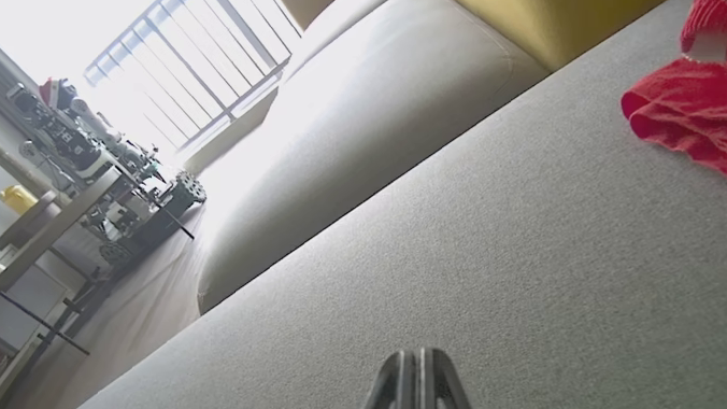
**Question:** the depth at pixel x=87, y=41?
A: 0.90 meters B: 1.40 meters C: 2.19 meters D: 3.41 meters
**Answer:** D

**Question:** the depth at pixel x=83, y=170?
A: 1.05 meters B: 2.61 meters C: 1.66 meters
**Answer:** B

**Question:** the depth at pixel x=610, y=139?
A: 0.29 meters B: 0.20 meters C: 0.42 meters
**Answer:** A

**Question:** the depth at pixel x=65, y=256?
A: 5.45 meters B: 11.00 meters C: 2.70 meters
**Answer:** C

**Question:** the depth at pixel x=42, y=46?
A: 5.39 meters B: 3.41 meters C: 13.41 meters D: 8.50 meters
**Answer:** B

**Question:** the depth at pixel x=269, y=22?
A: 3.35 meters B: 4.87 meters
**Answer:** A

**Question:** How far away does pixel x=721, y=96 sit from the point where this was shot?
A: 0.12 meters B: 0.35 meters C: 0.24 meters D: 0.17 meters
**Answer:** C

